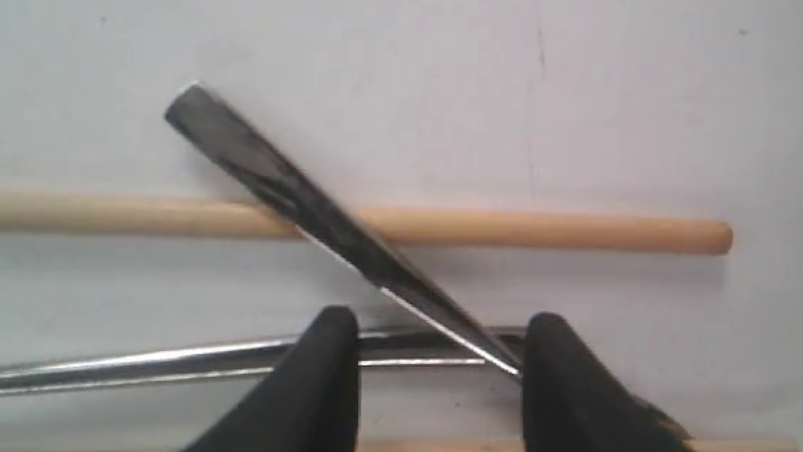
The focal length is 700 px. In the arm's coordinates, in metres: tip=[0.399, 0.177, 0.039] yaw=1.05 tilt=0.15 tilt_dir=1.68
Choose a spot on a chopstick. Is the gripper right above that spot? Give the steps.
Chopstick: pixel (90, 215)
Spot straight below the gripper: (443, 343)
Error right in the image ≈ -0.067 m
Error up in the image ≈ 0.028 m
Image right, in the arm's axes = (cos(yaw), sin(yaw)) = (cos(1.05), sin(1.05)) = (0.498, 0.867)
Image up, in the arm's axes = (-sin(yaw), cos(yaw)) = (-0.867, 0.498)
Move = error right × image right + error up × image up = -0.067 × (0.498, 0.867) + 0.028 × (-0.867, 0.498) = (-0.058, -0.044) m
New position = tip + move = (0.399, 0.177) + (-0.058, -0.044) = (0.341, 0.133) m
Distance to move = √((-0.058)² + (-0.044)²) = 0.073 m
Lined up (within 0.02 m)? 0.073 ≥ 0.02, so no
